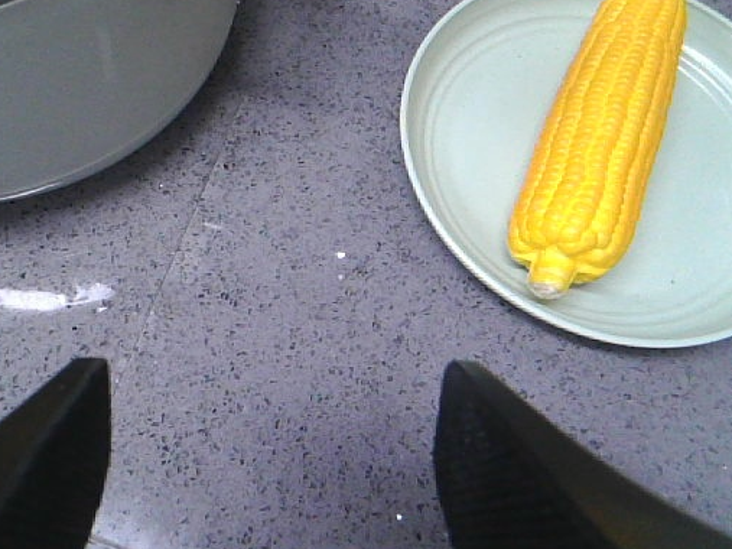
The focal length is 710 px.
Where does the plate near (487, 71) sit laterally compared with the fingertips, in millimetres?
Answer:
108 mm right
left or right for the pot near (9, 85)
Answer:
left
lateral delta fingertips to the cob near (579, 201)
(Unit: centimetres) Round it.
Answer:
12 cm right
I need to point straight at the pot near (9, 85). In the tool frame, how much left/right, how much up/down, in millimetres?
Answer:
91 mm left / 30 mm up
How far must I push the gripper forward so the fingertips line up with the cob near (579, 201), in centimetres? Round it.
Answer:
18 cm
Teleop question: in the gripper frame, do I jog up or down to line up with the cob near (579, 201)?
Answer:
down
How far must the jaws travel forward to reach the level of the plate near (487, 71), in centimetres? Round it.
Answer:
27 cm
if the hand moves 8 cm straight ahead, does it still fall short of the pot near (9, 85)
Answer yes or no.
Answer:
yes
